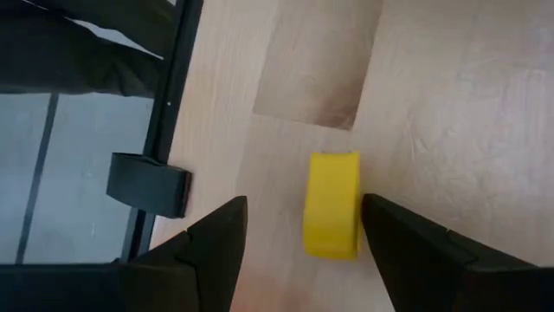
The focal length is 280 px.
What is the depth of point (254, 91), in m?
0.13
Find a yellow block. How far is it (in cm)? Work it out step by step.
Pixel: (331, 205)
Edge pixels: (331, 153), (331, 258)
Span in pixels = 258 - 153 = 105 px
Actual span ≈ 3.6 cm
Distance from the camera = focal length * actual span / span in pixels = 280 * 3.6 / 105 = 9.6 cm
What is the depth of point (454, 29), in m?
0.10
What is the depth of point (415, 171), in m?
0.10
